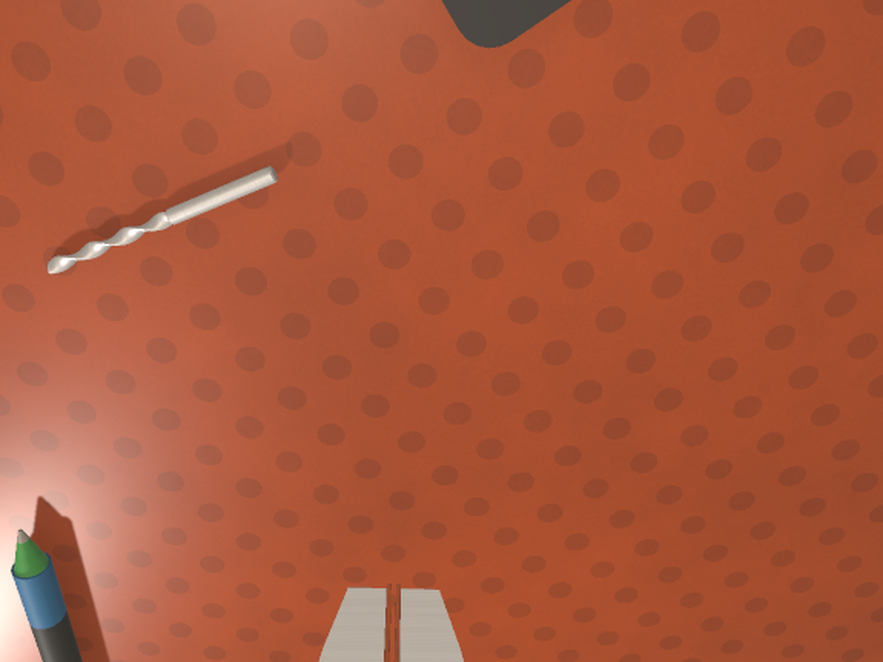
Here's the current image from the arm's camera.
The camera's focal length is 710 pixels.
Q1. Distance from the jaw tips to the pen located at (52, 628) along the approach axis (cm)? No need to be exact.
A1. ~6 centimetres

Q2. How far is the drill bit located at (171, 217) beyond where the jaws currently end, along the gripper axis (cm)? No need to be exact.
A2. ~7 centimetres

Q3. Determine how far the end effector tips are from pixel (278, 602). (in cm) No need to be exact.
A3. ~12 centimetres

